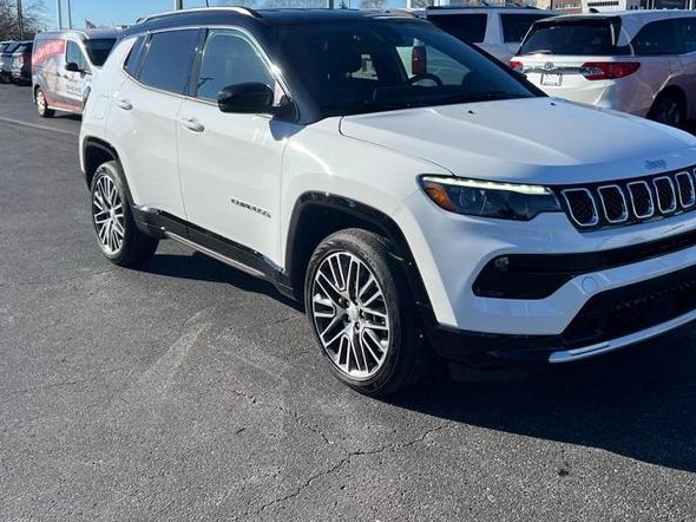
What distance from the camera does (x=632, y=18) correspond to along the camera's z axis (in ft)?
32.9

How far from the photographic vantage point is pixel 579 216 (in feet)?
10.7

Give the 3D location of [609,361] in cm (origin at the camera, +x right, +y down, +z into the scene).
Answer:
(133, 51, 418)

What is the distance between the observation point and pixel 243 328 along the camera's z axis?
4.80 meters

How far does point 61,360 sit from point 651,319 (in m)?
2.98

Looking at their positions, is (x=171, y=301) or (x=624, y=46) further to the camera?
(x=624, y=46)

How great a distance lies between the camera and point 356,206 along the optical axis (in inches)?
144

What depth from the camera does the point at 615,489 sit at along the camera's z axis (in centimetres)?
312

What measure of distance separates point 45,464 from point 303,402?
3.76 feet

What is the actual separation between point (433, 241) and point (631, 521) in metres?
1.25

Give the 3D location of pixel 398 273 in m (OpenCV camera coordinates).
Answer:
(0.22, 0.05, 3.56)

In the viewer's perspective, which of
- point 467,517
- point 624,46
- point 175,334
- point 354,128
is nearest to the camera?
point 467,517

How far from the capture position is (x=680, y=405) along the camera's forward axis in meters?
3.72

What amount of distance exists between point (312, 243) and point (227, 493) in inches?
55.2

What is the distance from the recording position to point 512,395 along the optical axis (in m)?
3.89

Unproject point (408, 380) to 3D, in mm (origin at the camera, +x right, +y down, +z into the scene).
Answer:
(273, 535, 3718)

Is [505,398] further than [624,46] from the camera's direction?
No

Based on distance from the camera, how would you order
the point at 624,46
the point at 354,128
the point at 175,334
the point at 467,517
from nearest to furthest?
1. the point at 467,517
2. the point at 354,128
3. the point at 175,334
4. the point at 624,46

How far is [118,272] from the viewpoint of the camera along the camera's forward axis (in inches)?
236

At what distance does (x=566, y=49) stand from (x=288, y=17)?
643 centimetres

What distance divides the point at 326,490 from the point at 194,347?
1.62m

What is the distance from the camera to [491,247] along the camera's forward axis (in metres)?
3.22

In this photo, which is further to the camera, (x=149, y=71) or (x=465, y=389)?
(x=149, y=71)
